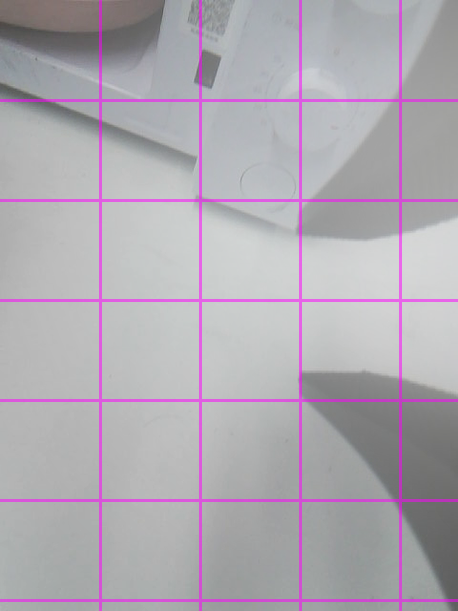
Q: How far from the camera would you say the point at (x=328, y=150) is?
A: 11.0 inches
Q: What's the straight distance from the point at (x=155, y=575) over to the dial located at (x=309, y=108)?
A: 9.4 inches
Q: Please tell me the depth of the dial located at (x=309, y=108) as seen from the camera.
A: 9.5 inches
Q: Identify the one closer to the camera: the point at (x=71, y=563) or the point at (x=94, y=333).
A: the point at (x=71, y=563)
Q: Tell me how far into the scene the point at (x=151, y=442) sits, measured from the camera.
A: 9.9 inches
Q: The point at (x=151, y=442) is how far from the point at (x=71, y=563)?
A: 2.5 inches
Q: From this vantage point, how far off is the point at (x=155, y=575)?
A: 8.8 inches
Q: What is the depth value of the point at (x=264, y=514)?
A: 9.8 inches
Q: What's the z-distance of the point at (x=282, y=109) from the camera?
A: 9.7 inches
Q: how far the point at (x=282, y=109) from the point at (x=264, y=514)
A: 8.2 inches
